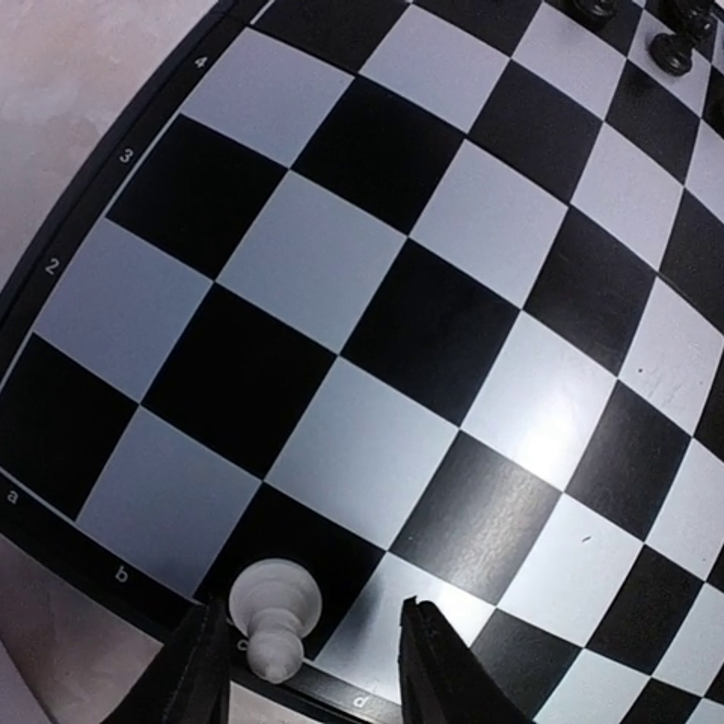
1. How far does the white pawn sit to either side of the jaws? In inches, please.
Left by 0.3 inches
